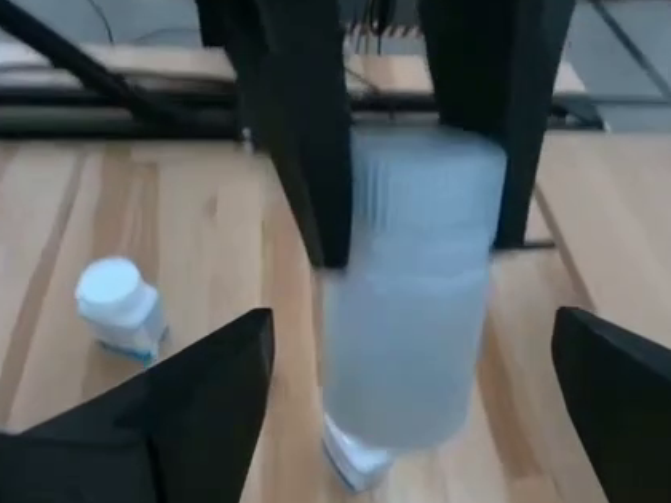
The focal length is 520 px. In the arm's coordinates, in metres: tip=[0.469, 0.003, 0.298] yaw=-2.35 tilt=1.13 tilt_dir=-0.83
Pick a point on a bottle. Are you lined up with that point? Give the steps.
Bottle: pixel (408, 304)
Going straight down, the gripper lands at: (418, 331)
Gap right in the picture ≈ -0.004 m
Gap up in the picture ≈ -0.006 m, ignoring height (the point only appears above the landing spot because of the viewpoint)
Picture right, in the arm's axes = (cos(yaw), sin(yaw)) = (cos(-2.35), sin(-2.35)) = (-0.703, -0.711)
Picture up, in the arm's axes = (-sin(yaw), cos(yaw)) = (0.711, -0.703)
Move = gap right × picture right + gap up × picture up = -0.004 × (-0.703, -0.711) + (-0.006) × (0.711, -0.703) = (-0.001, 0.007) m
New position = tip + move = (0.469, 0.003) + (-0.001, 0.007) = (0.468, 0.010) m
Length of the move = √((-0.001)² + 0.007²) = 0.007 m
Lined up (within 0.02 m)? 0.007 < 0.02, so yes
